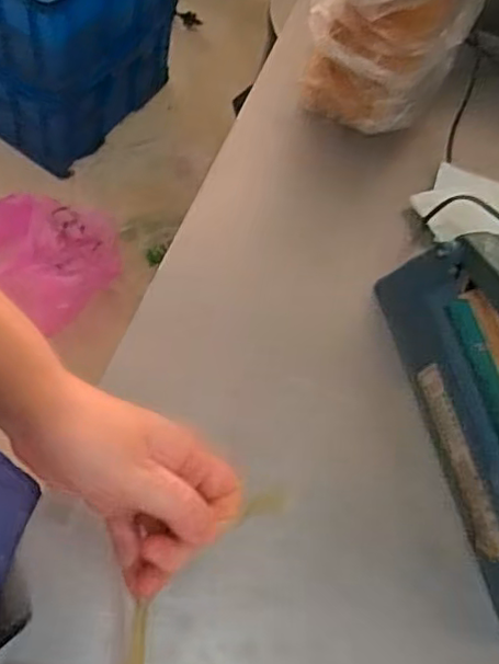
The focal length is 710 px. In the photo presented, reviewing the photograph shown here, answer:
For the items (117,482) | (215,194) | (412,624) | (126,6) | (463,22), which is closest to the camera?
(117,482)

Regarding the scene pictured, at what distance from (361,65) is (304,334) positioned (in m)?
0.255

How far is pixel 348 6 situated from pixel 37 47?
2.720 ft

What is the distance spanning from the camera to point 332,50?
0.662 meters

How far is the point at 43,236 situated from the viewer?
1.433 metres

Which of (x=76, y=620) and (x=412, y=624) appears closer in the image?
(x=76, y=620)

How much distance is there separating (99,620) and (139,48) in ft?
4.102

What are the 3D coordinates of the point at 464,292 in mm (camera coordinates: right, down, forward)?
(164, -33, 577)

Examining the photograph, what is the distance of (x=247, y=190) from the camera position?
0.727m

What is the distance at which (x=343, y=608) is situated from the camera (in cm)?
56.1

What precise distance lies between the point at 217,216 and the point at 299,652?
39.0 centimetres

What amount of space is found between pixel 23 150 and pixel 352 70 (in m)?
1.096

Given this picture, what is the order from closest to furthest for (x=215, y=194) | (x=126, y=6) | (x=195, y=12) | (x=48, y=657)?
(x=48, y=657) → (x=215, y=194) → (x=126, y=6) → (x=195, y=12)

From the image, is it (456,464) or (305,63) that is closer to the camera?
(456,464)

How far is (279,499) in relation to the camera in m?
0.587

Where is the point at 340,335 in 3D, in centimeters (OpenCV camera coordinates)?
(8.0, 0.2, 66.3)

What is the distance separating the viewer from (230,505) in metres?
0.388

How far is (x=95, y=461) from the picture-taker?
0.349 m

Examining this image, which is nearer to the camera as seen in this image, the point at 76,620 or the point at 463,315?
the point at 76,620

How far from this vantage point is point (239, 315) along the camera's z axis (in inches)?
26.21

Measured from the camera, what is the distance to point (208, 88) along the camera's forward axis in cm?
172.7

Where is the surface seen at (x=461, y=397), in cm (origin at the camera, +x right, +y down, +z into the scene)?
(16.2, 4.8, 58.5)

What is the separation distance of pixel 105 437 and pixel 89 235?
113.0 cm
